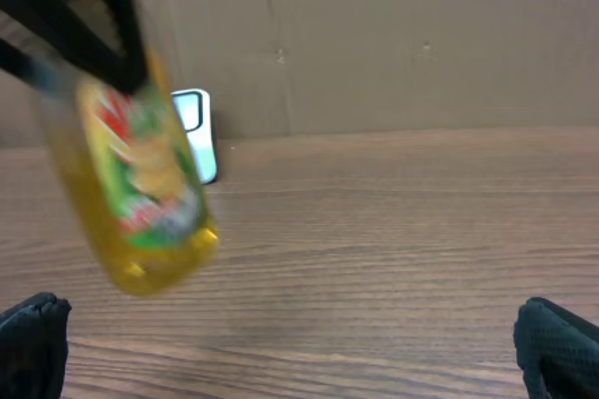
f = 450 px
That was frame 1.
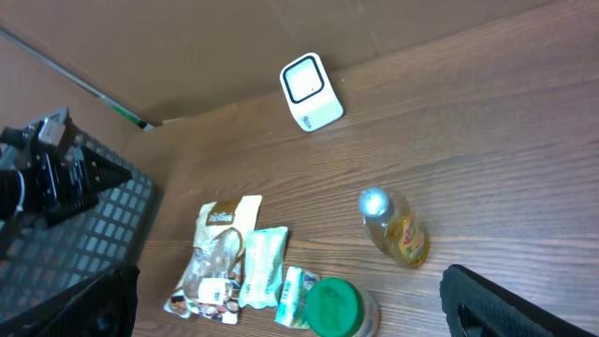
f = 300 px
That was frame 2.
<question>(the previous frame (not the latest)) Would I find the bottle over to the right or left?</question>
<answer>Left.</answer>
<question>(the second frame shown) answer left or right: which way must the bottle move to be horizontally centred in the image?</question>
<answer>Left.</answer>
